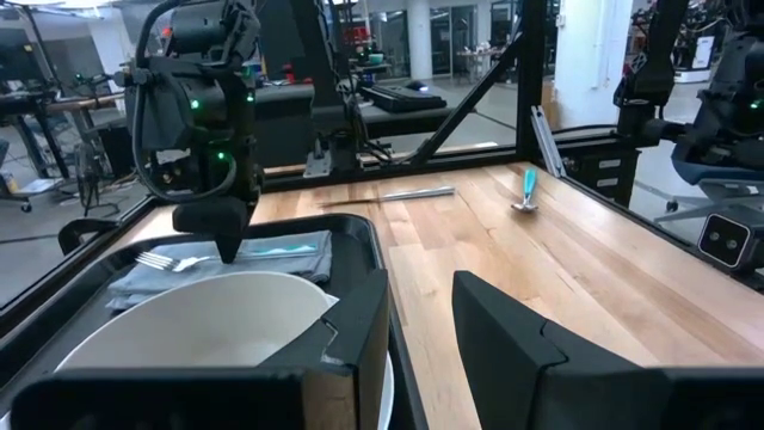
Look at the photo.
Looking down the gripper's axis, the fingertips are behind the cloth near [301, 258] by thirty-three centimetres.
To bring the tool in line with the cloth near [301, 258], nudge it left.
